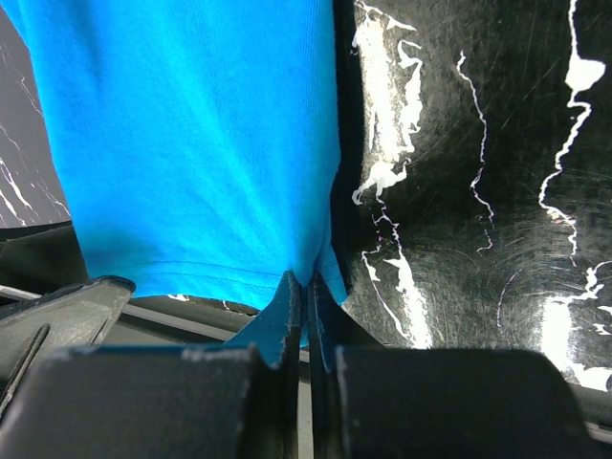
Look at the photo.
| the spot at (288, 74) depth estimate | 10.9 centimeters |
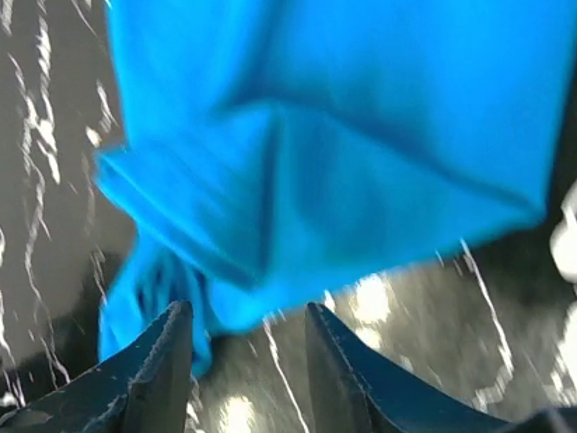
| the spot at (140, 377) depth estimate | 9.1 centimeters |
